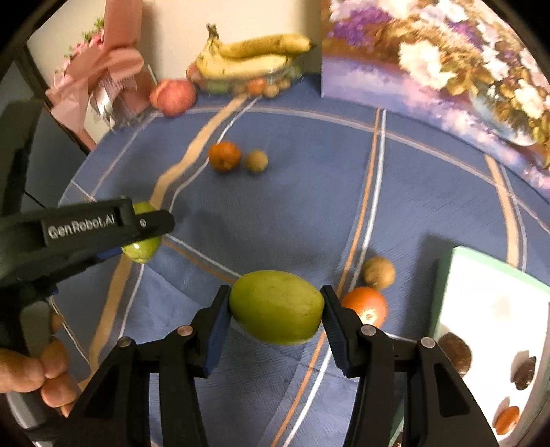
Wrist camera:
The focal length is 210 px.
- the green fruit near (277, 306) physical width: 46 mm
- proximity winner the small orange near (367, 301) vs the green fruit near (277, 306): the green fruit
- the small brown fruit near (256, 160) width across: 24 mm
